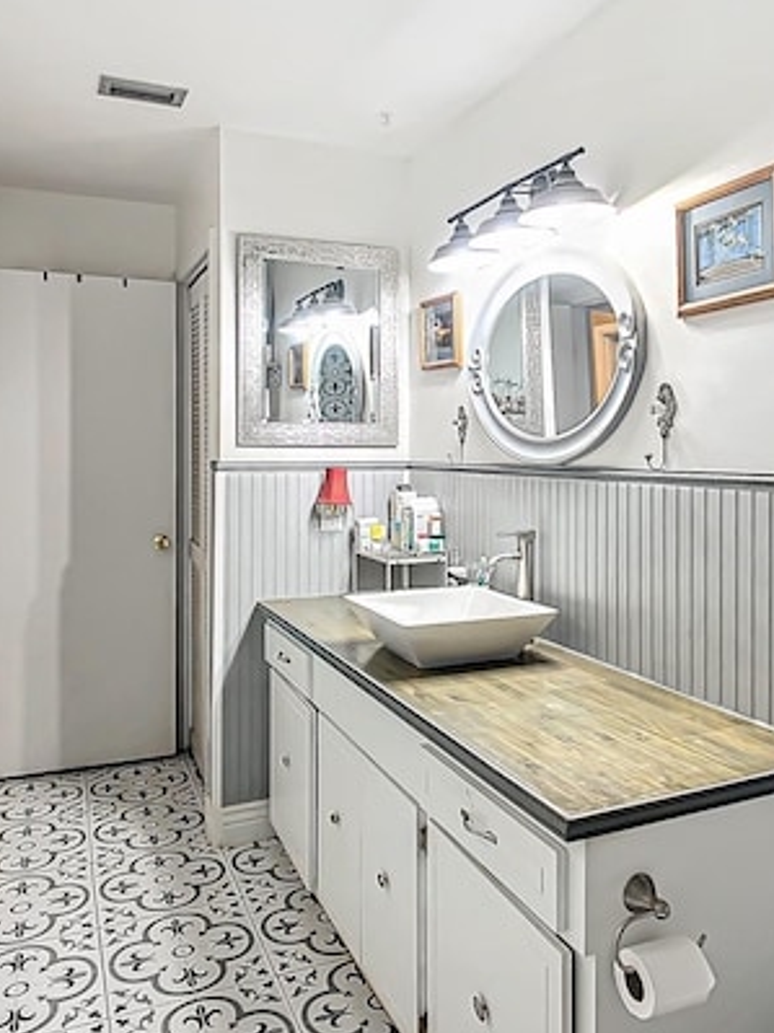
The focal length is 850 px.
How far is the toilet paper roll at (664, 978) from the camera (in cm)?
122.4
